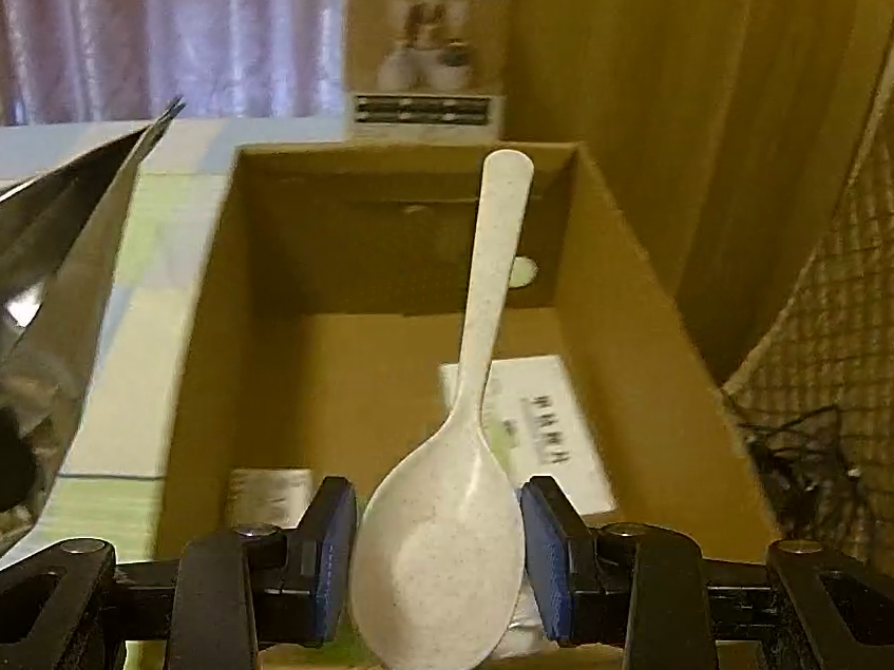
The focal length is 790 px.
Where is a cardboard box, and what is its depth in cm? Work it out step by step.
Location: (426, 22)
Edges: (343, 45), (506, 49)
Apparent size = √((506 − 343)² + (49 − 45)²) = 163 px
True size ≈ 12.6 cm
Depth = focal length × true size / apparent size = 790 × 12.6 / 163 = 61.1 cm
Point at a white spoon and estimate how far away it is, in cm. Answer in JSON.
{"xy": [438, 546], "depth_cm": 14.0}
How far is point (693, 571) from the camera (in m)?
0.084
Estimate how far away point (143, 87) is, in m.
1.595
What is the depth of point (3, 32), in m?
1.402
